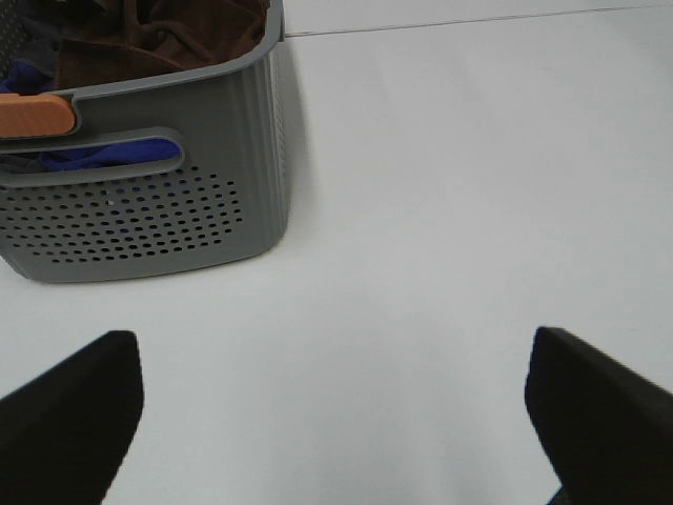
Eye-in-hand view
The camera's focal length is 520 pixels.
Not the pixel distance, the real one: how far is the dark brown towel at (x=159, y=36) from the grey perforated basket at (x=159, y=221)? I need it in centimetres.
The distance is about 24.5 centimetres.

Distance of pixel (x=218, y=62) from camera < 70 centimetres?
yes

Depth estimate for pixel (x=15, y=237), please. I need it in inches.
Roughly 14.9 inches.

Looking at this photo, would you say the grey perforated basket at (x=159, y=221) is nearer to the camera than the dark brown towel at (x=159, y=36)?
yes

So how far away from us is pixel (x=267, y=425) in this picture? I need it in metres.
I'd say 0.355 metres.

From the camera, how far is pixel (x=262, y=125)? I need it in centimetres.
Maybe 35.1 centimetres.

